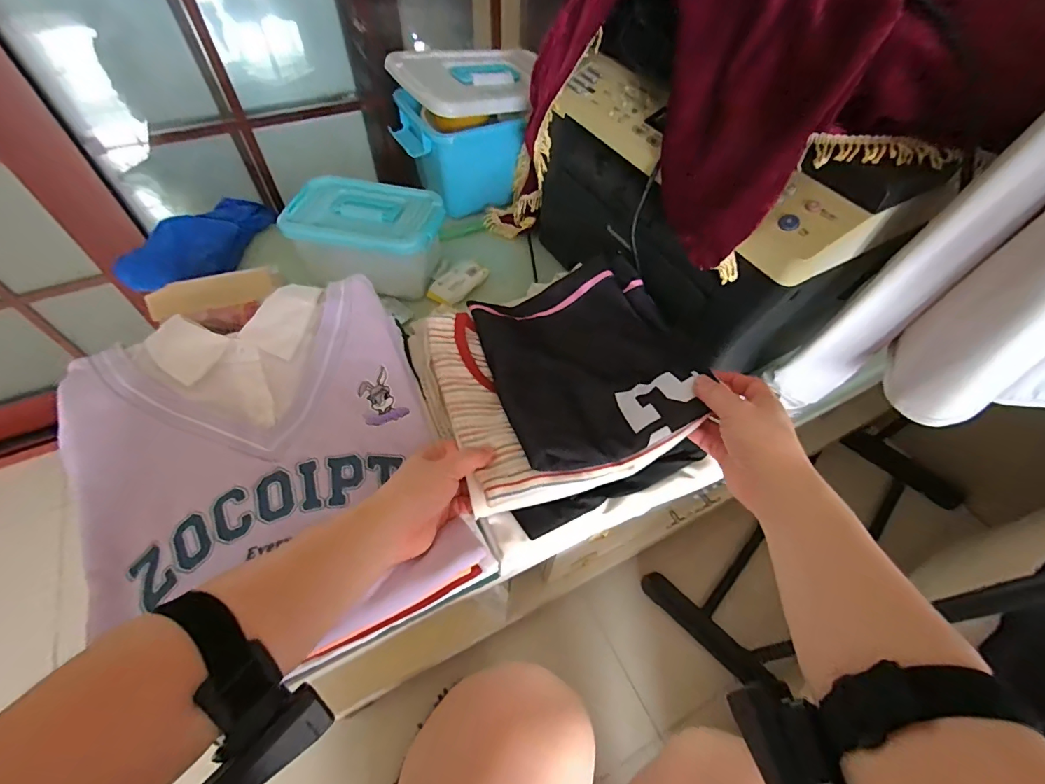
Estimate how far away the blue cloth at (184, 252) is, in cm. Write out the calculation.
Endpoints: (113, 274), (276, 218)
Real size ~ 25.8 cm
Apparent size = sqrt((276 - 113)**2 + (274 - 218)**2) = 172 px
Focal length ~ 450 px
Distance = focal length * real size / apparent size = 450 * 25.8 / 172 = 67.5 cm
